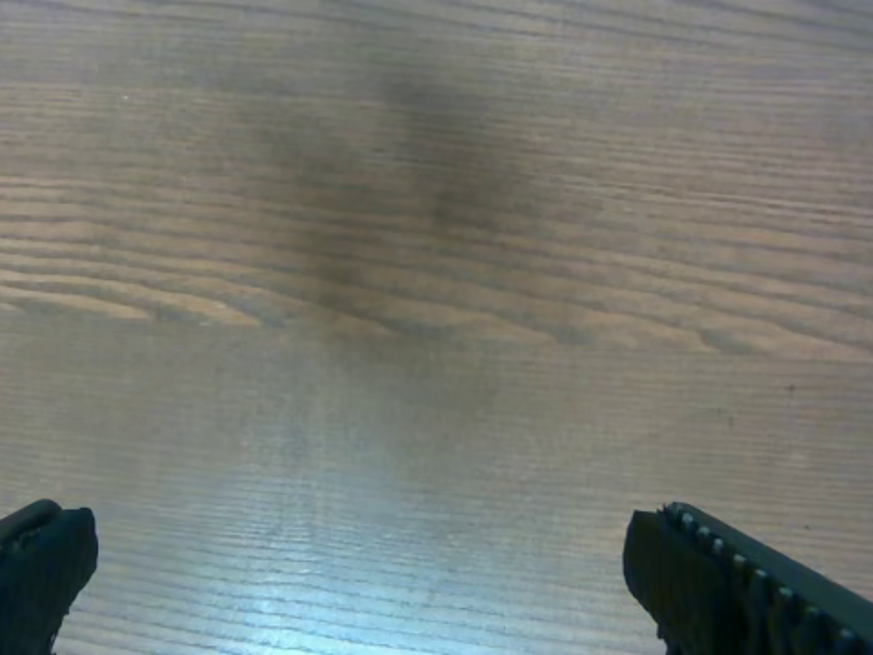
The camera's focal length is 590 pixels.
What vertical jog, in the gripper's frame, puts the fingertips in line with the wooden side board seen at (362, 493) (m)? down 0.141
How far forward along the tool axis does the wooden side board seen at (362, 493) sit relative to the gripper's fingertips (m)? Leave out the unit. 0.168
